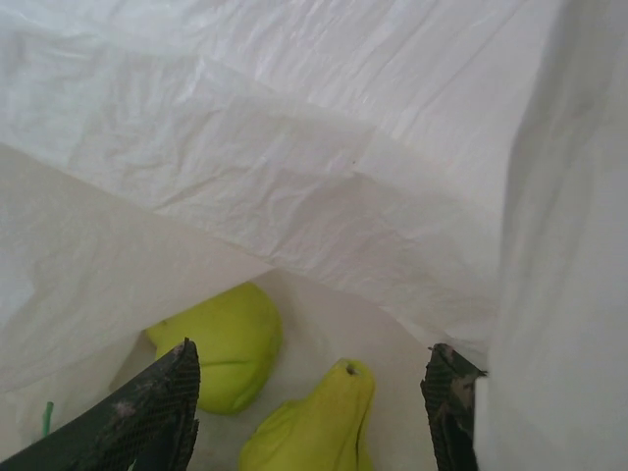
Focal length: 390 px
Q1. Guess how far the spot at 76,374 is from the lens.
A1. 0.239 m

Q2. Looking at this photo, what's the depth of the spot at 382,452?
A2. 0.224 m

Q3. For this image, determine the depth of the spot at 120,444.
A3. 0.063 m

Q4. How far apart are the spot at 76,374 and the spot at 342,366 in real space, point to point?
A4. 0.173 m

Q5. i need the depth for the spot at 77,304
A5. 0.260 m

